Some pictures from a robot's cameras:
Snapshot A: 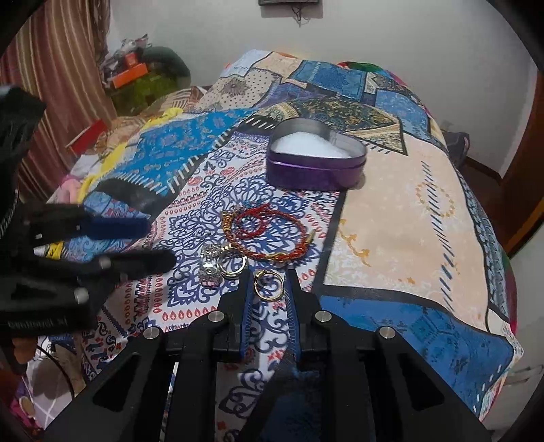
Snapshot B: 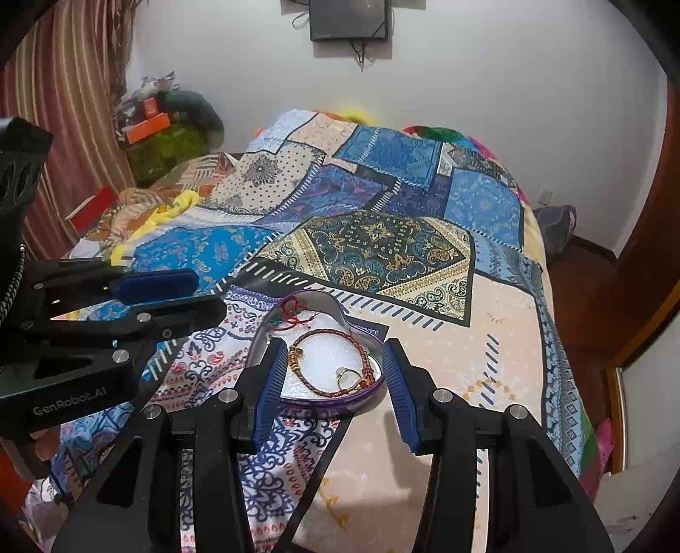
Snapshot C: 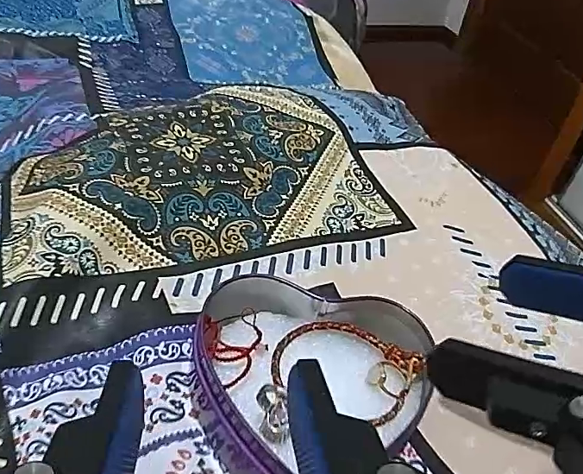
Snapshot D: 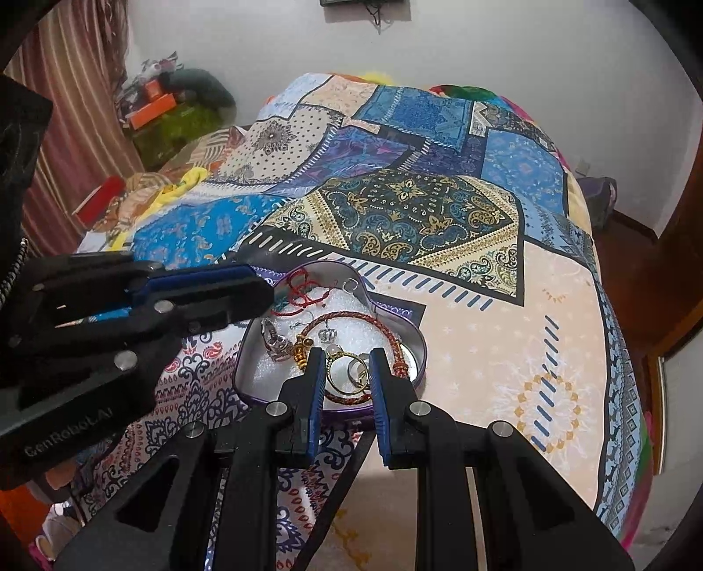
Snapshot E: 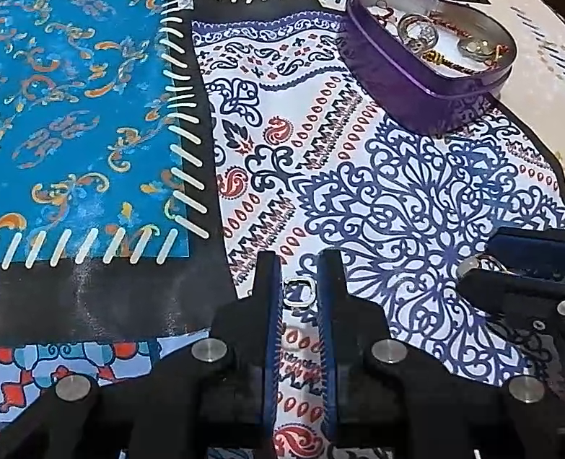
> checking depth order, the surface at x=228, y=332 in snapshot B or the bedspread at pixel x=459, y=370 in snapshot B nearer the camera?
the bedspread at pixel x=459, y=370 in snapshot B
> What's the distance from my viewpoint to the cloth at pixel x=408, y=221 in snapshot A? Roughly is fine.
0.15m
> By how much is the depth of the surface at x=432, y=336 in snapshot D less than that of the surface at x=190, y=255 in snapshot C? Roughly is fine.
0.10m
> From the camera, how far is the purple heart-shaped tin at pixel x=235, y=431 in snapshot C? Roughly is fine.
0.18m
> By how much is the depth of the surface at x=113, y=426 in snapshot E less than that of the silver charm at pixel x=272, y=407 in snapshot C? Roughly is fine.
0.12m
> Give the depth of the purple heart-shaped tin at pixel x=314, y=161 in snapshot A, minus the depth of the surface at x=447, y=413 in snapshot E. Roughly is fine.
0.10m
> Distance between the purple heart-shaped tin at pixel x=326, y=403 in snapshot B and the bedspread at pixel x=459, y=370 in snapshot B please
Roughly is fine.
0.12m
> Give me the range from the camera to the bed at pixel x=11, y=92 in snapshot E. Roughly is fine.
0.20m
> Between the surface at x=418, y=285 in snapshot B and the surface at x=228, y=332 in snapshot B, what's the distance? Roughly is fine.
0.19m
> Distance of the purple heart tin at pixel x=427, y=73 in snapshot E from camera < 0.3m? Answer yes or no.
yes
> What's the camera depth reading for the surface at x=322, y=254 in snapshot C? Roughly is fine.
0.29m
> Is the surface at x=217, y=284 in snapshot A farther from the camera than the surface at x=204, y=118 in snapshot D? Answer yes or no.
no
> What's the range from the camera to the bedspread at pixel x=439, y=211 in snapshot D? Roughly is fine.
0.23m
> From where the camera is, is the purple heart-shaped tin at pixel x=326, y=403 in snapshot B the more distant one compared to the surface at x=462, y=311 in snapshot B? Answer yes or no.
no
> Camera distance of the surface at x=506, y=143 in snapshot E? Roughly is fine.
0.20m
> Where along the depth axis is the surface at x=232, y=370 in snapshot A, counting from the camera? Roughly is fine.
0.08m
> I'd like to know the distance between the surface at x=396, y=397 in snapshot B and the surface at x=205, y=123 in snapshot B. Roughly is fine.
1.85m
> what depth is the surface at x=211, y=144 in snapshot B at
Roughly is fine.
1.56m
